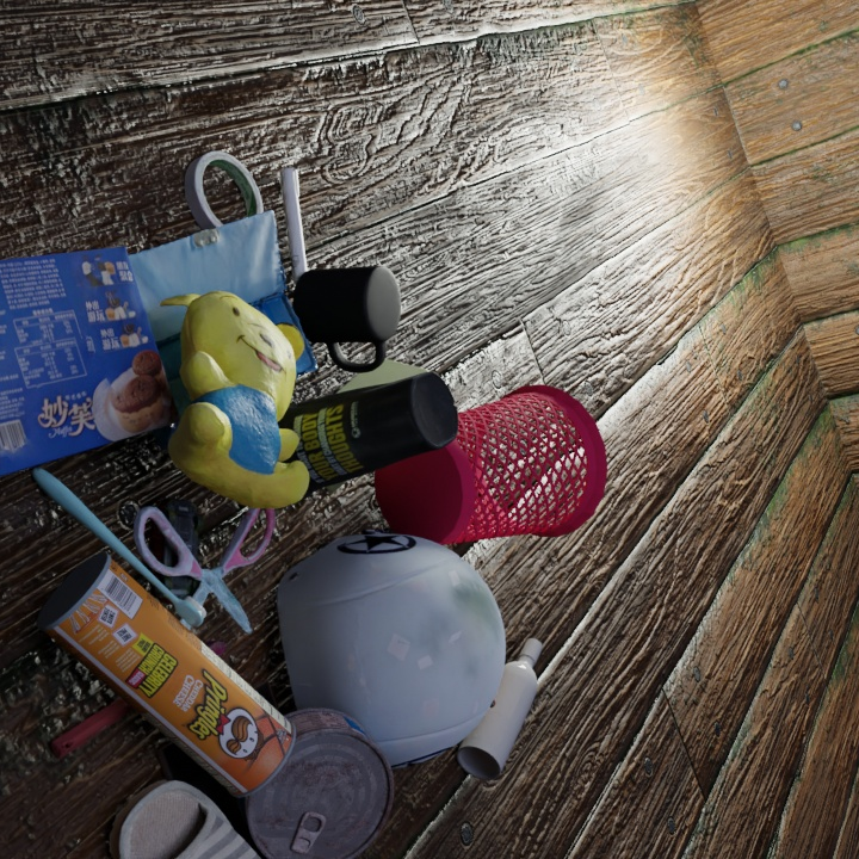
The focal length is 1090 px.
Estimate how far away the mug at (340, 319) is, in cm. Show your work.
Edges: (292, 307), (400, 307)
True size across the line of sight ≈ 11.4 cm
Size in pixels = 400 - 292 = 108 px
Depth = focal length · true size / size in pixels = 1090 · 11.4 / 108 = 115.1 cm
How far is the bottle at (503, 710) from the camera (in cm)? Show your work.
Edges: (536, 639), (472, 776)
True size across the line of sight ≈ 17.6 cm
Size in pixels = √((536 - 472)² + (776 - 639)²) = 151 px
Depth = focal length · true size / size in pixels = 1090 · 17.6 / 151 = 127.0 cm
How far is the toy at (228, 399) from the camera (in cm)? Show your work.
Edges: (234, 293), (240, 505)
True size across the line of sight ≈ 17.8 cm
Size in pixels = √((240 - 234)² + (505 - 293)²) = 212 px
Depth = focal length · true size / size in pixels = 1090 · 17.8 / 212 = 91.5 cm
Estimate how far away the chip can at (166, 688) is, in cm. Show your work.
Edges: (63, 582), (279, 766)
True size across the line of sight ≈ 22.4 cm
Size in pixels = √((279 - 63)² + (766 - 582)²) = 284 px
Depth = focal length · true size / size in pixels = 1090 · 22.4 / 284 = 86.0 cm
